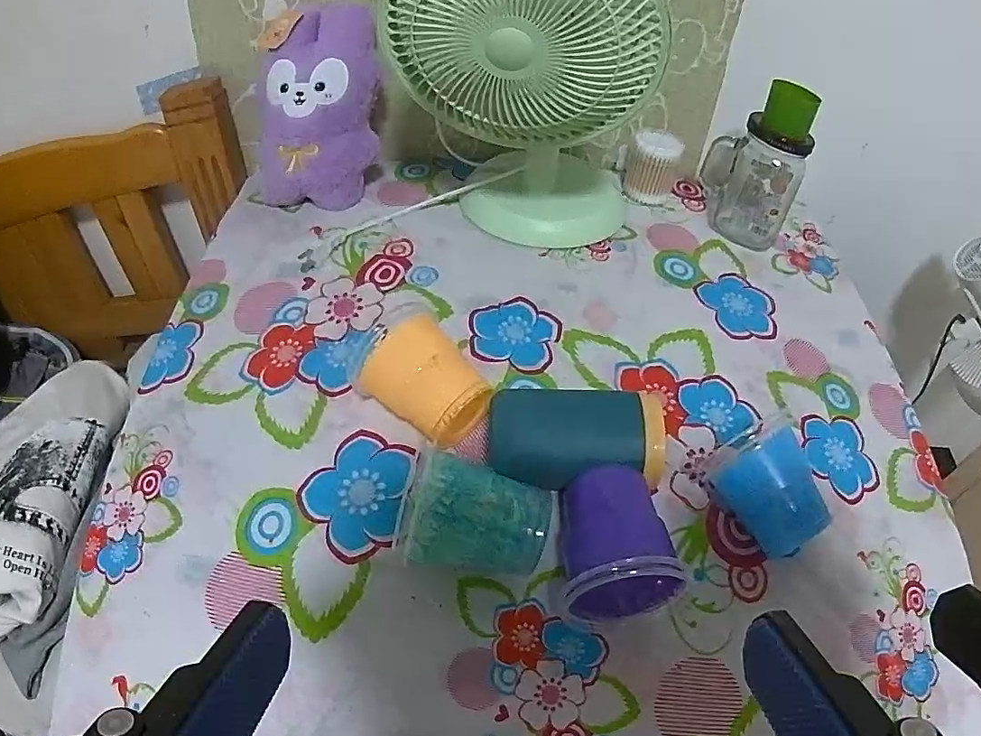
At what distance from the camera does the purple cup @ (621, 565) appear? 10.6 inches
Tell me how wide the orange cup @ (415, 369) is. 2.4 inches
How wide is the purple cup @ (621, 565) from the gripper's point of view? 2.4 inches
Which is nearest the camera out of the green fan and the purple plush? the green fan
